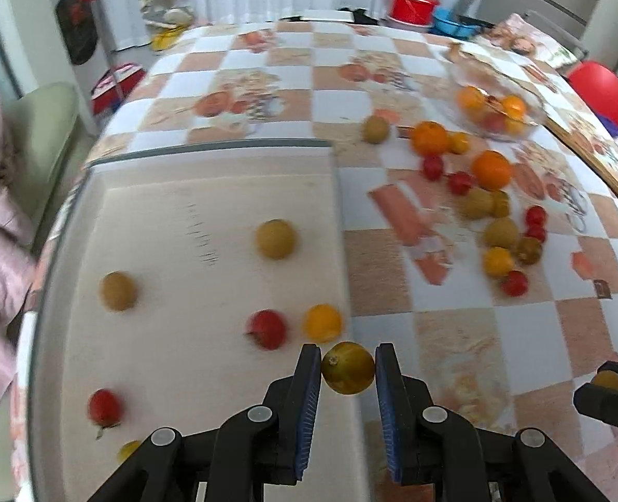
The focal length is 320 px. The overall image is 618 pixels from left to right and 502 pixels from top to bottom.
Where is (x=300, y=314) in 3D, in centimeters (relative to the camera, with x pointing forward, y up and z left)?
(19.5, -3.9, 0.6)

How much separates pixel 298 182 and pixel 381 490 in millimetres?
225

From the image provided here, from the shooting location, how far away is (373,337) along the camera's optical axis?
0.19 m

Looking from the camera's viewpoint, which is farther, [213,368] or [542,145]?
[542,145]

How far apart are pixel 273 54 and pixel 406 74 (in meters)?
0.18

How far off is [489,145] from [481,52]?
0.31 meters

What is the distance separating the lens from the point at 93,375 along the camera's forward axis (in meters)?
0.17

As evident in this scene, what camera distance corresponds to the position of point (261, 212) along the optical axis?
235 millimetres

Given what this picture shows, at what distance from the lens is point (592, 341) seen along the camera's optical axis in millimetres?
178

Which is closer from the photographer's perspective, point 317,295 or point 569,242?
point 317,295

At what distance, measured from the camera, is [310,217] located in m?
0.23

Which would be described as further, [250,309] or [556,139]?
[556,139]

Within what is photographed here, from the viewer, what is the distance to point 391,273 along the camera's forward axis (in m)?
0.21

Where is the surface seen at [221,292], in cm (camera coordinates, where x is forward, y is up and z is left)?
(20.1, -2.6, 5.7)

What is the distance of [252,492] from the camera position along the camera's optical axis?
48mm

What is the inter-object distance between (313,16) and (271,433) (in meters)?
1.96

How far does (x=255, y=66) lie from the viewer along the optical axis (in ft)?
1.21

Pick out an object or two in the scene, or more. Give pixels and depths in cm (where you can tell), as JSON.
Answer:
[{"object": "yellow-green tomato", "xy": [348, 368], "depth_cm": 11.3}, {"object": "red tomato", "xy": [267, 329], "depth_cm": 17.1}, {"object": "red ball", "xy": [599, 90]}, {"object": "white tray", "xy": [180, 237], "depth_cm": 22.3}]
